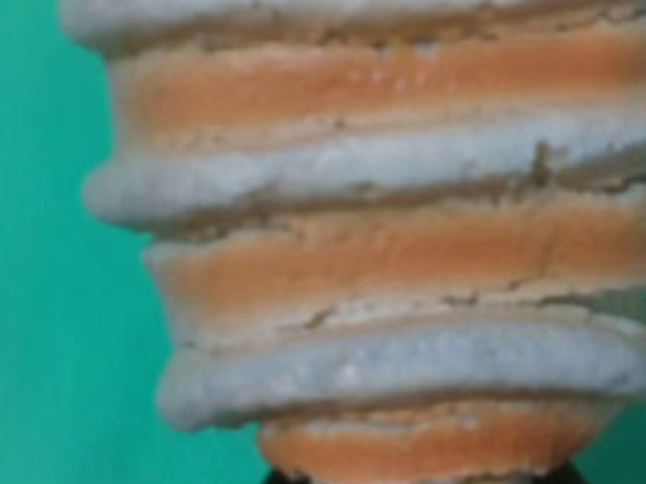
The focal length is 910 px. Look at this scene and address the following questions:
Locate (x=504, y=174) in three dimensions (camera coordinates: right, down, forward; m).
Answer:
(0.016, -0.006, 0.078)

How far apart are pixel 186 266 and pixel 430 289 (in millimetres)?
22

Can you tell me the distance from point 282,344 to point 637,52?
42 millimetres

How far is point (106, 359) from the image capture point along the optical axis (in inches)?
9.36

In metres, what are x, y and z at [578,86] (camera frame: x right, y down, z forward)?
(0.023, -0.014, 0.081)

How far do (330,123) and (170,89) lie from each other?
15 mm

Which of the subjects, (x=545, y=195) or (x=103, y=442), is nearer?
(x=545, y=195)

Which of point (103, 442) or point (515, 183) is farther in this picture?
point (103, 442)

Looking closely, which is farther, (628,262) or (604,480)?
(604,480)

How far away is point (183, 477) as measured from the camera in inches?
9.25

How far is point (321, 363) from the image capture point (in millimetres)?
78

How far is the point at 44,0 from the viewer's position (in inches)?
9.43

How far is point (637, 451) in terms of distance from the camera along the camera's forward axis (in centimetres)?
23.1

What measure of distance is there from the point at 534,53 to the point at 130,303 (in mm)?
175

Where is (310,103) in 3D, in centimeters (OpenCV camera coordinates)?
(-0.1, -1.2, 7.9)

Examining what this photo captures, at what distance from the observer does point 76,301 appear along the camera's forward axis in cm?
23.9

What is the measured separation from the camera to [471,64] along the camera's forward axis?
0.08m

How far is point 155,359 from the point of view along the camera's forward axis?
237 mm

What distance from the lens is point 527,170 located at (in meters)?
0.08

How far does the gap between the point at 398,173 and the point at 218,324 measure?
2.2 centimetres

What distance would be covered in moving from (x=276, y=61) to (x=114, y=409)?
0.577 ft
